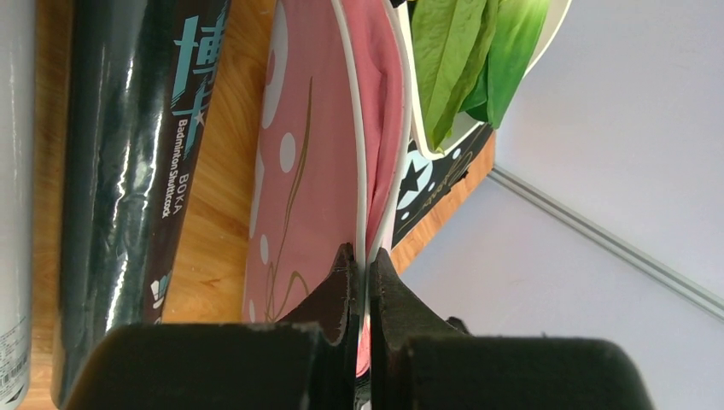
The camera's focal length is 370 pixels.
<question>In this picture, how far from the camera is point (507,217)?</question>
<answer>35.9 inches</answer>
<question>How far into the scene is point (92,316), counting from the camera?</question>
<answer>9.2 inches</answer>
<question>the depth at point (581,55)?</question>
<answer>19.9 inches</answer>
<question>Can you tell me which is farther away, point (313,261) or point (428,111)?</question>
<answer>point (428,111)</answer>
